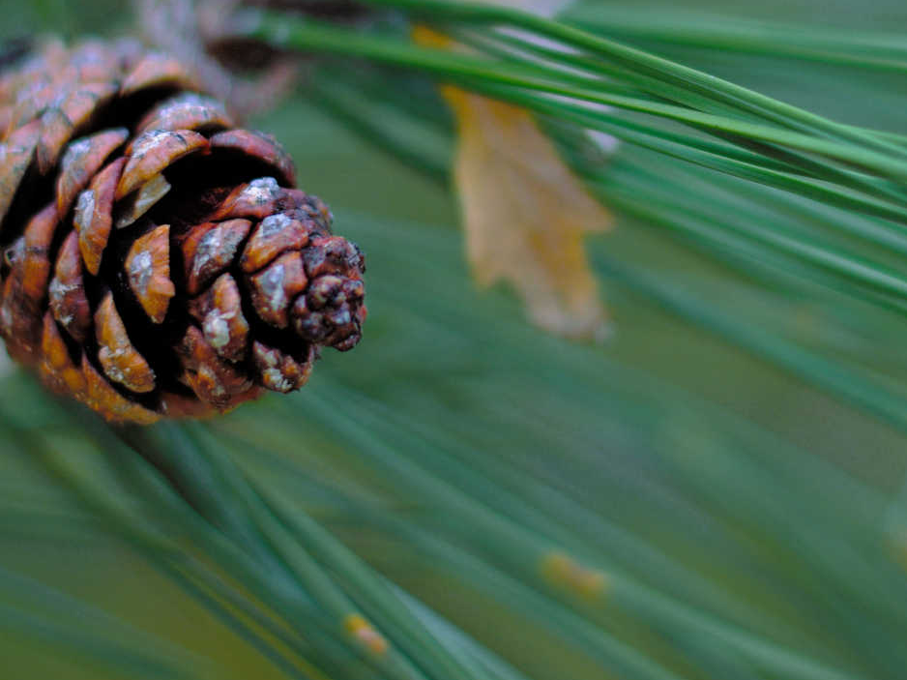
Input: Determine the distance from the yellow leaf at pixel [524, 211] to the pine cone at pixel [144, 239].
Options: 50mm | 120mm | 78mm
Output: 50mm
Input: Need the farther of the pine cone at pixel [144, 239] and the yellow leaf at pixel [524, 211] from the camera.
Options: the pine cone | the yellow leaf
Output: the yellow leaf
